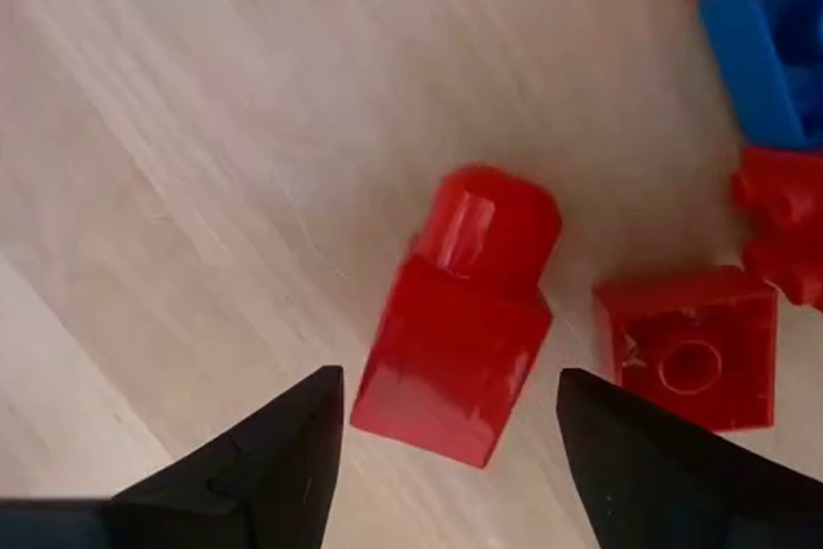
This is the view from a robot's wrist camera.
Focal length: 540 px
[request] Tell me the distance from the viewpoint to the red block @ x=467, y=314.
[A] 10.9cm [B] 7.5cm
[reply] A
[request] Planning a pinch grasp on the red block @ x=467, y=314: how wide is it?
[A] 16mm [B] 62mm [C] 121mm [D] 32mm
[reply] D
